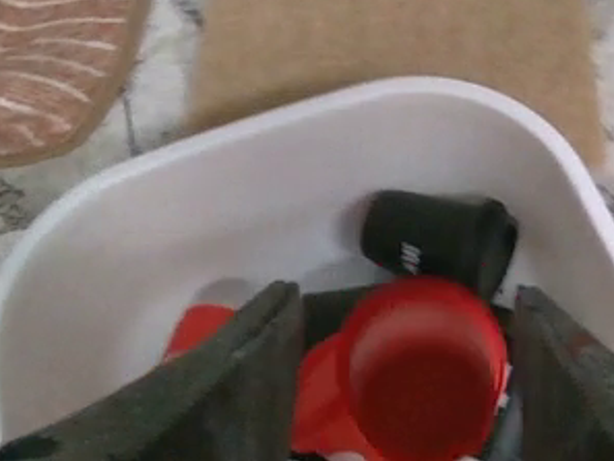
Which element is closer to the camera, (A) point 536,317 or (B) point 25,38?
(A) point 536,317

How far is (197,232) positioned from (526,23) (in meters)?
0.146

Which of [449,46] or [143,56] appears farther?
[143,56]

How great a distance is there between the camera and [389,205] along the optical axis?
0.829 ft

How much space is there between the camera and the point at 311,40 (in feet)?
1.008

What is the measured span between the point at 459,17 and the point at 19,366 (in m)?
0.194

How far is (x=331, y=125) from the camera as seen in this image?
232 mm

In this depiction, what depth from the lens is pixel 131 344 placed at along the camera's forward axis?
26.7cm

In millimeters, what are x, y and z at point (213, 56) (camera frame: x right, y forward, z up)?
(-35, 312, 66)

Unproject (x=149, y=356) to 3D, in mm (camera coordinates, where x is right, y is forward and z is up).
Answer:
(-49, 270, -40)

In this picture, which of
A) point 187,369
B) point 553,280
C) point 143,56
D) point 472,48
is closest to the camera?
point 187,369

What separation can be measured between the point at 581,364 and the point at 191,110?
0.228 m

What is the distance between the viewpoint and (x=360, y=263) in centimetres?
27.0

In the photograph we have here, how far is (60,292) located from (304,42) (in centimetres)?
13.2

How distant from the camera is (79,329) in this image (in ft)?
0.807

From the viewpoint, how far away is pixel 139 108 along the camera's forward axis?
12.52 inches

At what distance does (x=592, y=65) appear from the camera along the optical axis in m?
0.286

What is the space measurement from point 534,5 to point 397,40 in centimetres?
5.5

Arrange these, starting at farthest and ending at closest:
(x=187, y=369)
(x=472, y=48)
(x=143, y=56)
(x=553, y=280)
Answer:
(x=143, y=56)
(x=472, y=48)
(x=553, y=280)
(x=187, y=369)

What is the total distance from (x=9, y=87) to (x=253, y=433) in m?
0.234

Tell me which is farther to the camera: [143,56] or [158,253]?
[143,56]

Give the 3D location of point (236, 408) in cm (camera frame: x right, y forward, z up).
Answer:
(-0.8, 10.1, -2.1)

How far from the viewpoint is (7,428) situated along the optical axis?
0.665ft
